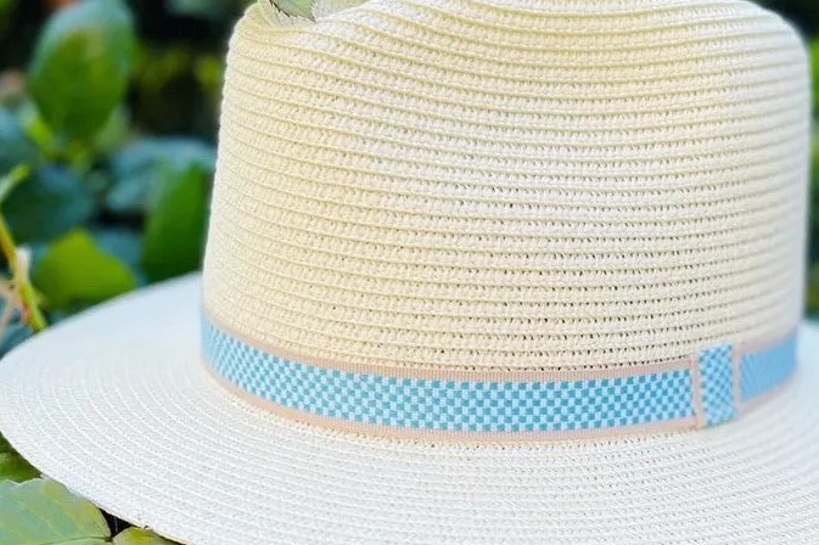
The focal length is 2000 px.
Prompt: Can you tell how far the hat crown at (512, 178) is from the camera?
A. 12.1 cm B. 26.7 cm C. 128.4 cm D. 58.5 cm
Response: D

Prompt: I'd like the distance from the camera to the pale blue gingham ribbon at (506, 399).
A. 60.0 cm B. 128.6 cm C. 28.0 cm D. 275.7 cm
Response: A

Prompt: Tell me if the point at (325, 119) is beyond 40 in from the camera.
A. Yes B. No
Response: B

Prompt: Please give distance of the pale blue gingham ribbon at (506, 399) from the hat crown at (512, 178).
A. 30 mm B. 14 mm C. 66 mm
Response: C

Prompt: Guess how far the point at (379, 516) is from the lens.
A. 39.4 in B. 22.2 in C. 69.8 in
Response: B

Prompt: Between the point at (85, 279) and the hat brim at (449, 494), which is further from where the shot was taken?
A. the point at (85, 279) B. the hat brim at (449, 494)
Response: A

